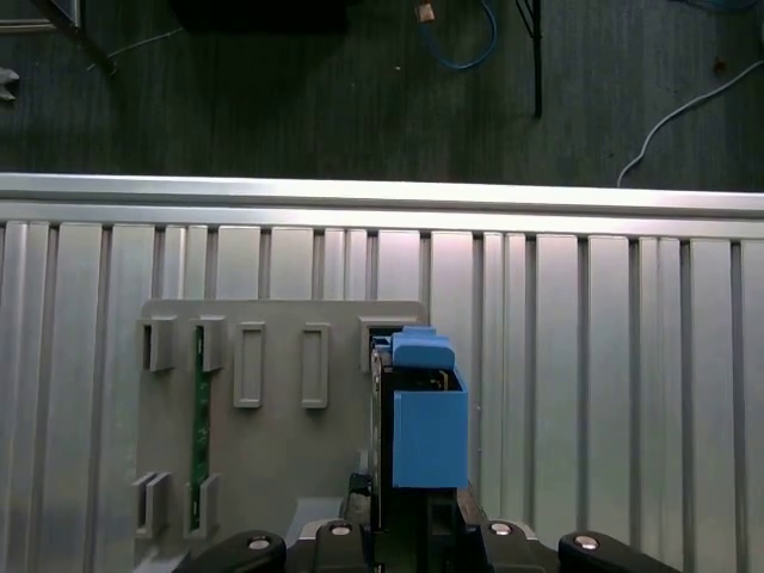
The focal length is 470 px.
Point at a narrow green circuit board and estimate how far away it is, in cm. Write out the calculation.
Position in the image: (199, 441)
Endpoints: (197, 528), (204, 357)
Apparent size = √((204 − 197)² + (528 − 357)²) = 171 px
Real size ≈ 11.4 cm
Distance = focal length × real size ÷ apparent size = 470 × 11.4 ÷ 171 = 31.3 cm
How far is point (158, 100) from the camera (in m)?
1.202
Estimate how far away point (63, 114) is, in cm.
119.5
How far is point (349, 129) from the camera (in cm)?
120.6
